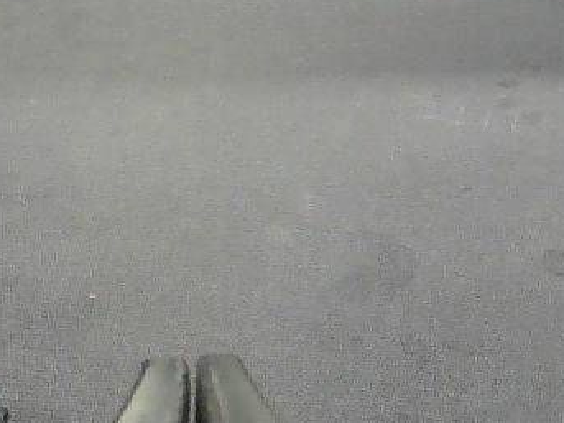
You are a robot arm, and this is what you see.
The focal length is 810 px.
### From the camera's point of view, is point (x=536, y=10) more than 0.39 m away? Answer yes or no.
yes

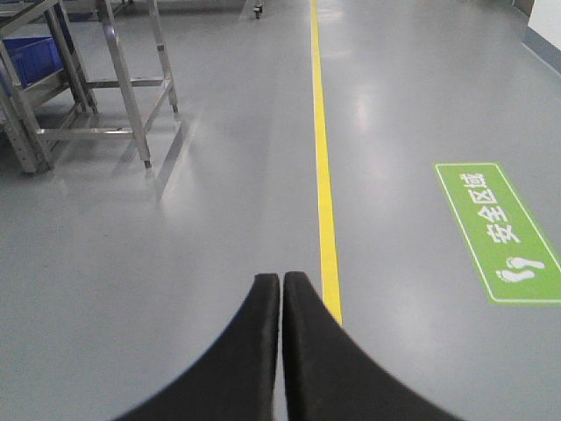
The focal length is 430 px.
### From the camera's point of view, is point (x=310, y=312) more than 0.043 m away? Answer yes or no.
yes

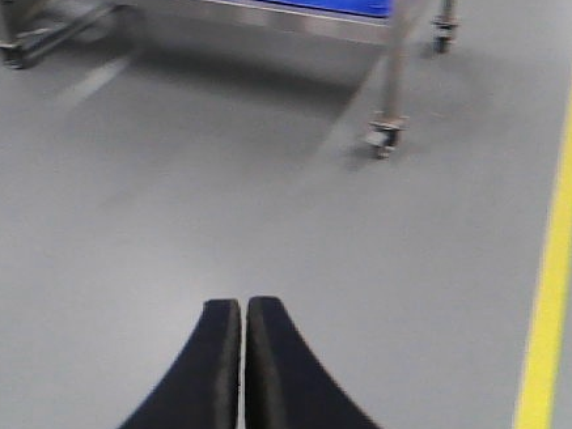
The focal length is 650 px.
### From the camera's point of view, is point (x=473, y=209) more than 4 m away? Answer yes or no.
no

